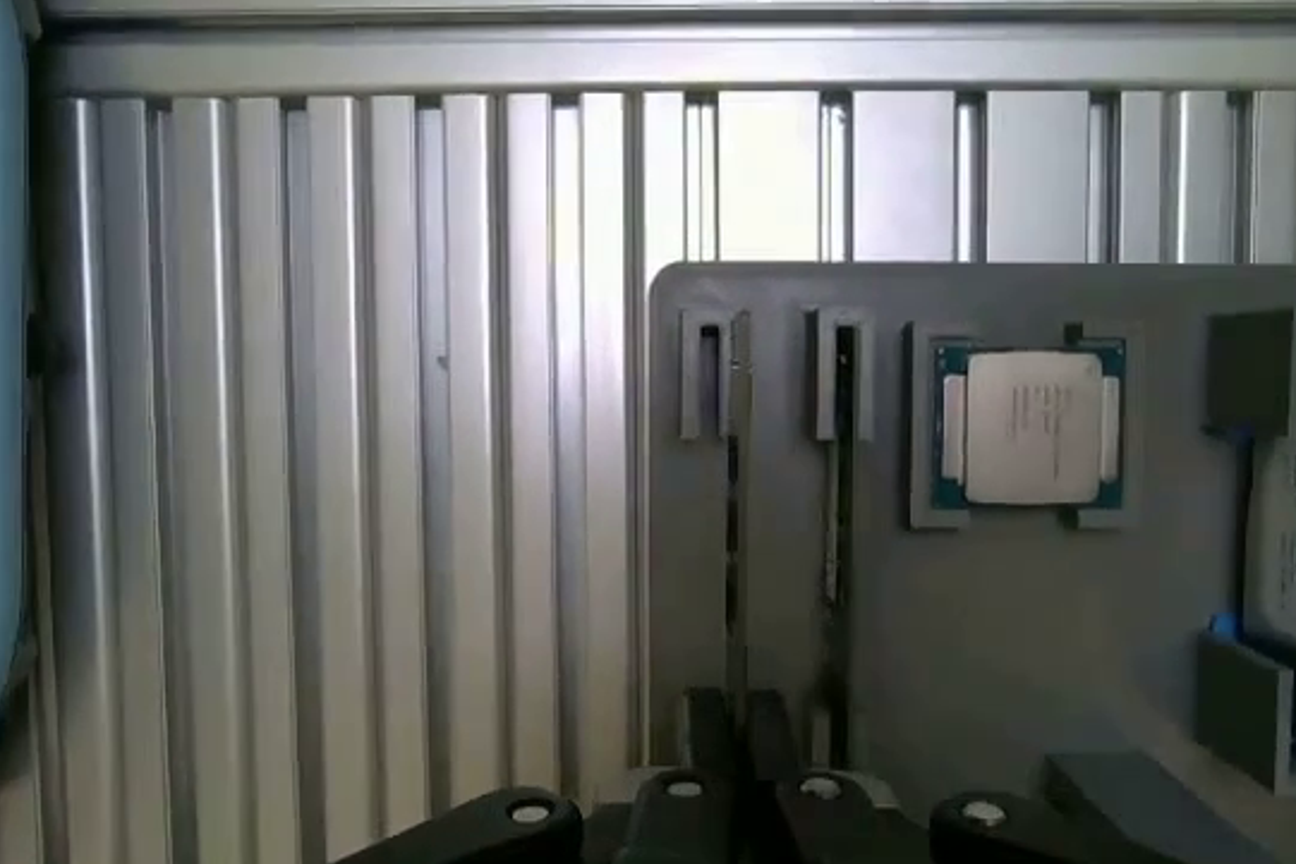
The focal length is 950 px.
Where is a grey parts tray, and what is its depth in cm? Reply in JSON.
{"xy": [1014, 637], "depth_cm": 27.4}
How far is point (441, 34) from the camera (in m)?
0.278
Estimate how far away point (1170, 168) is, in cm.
27.8
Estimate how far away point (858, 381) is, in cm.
24.5
